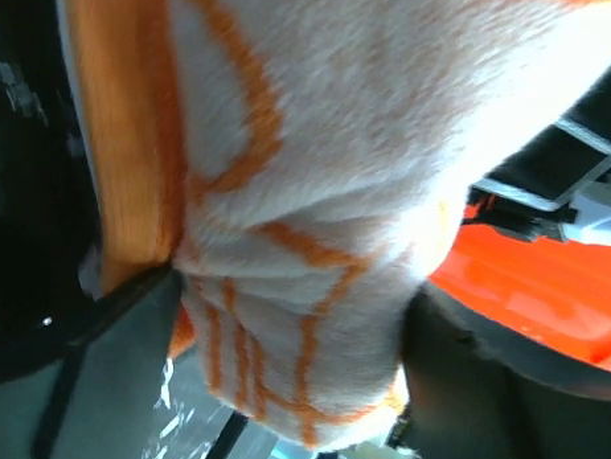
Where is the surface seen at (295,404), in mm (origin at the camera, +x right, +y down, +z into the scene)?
(-3, 46, 138)

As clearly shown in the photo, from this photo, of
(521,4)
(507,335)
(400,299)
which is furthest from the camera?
(400,299)

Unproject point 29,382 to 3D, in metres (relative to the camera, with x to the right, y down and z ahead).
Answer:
(-0.035, 0.020, 0.065)

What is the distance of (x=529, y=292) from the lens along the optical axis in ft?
2.35

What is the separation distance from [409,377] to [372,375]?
0.034 ft

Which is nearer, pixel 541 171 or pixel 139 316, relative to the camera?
pixel 139 316

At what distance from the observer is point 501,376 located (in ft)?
0.24

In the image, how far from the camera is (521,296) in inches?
28.39

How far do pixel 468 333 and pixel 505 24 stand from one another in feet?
0.17

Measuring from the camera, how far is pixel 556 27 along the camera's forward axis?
62mm

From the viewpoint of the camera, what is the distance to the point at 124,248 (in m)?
0.11

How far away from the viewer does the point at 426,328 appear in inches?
4.23

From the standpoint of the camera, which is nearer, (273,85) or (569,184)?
(273,85)

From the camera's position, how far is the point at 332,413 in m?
0.14

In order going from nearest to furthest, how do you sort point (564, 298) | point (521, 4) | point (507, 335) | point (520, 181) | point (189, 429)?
1. point (521, 4)
2. point (507, 335)
3. point (520, 181)
4. point (189, 429)
5. point (564, 298)

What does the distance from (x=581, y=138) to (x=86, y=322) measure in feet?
0.45

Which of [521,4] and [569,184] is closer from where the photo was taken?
[521,4]

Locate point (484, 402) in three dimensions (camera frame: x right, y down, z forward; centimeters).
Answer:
(2.6, 2.5, 7.7)

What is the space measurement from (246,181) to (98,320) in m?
0.04

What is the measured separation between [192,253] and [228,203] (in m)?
0.02

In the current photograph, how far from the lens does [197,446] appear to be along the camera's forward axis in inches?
10.53

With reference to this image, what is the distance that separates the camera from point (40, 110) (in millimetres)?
93
